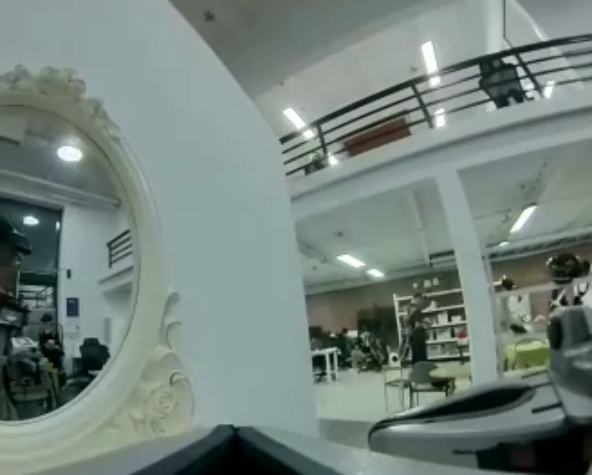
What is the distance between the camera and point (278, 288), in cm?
99.6
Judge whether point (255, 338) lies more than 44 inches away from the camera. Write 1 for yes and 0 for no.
0
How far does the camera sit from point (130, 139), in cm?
55.8
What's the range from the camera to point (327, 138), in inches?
137.7
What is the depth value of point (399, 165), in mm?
2703
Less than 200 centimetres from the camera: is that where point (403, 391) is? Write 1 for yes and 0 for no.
0
